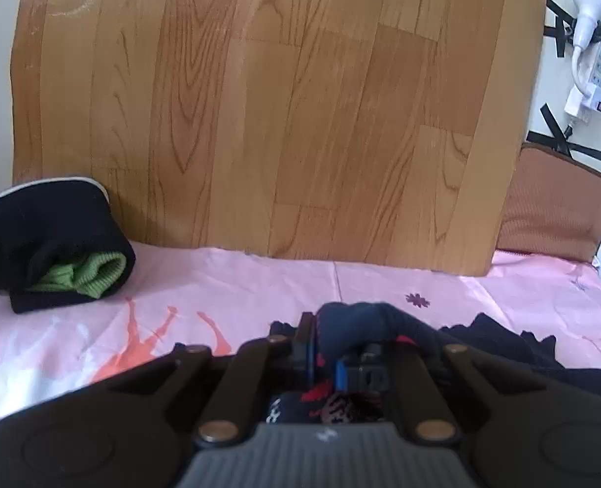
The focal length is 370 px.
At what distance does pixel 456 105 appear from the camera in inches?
18.31

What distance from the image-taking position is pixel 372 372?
0.306 feet

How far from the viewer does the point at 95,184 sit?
0.443 metres

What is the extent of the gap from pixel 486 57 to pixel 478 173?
7.10 inches

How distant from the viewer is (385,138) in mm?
477

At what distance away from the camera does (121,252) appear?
37.1cm

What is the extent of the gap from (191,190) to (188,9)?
0.772 feet

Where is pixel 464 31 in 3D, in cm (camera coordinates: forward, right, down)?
(41.2, 22.3, -29.3)

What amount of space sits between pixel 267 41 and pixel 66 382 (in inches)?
16.92

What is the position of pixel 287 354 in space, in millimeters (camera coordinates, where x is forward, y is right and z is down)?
(103, -4, 32)

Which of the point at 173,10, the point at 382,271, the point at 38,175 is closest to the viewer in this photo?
the point at 173,10

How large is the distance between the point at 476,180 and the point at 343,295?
275 mm

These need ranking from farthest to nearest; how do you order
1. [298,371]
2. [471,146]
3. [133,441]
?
[471,146] → [298,371] → [133,441]

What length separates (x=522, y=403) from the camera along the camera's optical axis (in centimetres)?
5.9

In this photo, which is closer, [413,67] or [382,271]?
[413,67]

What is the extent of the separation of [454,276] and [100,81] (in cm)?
61.7

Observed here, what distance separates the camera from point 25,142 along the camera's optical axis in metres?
0.396

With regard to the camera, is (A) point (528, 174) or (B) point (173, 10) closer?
(B) point (173, 10)

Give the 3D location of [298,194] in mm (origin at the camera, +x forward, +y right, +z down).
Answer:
(500, -3, -67)

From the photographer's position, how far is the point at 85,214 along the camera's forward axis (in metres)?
0.388

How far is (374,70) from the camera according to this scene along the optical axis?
1.411 feet

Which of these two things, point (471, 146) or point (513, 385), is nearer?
point (513, 385)

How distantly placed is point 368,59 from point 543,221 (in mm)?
441
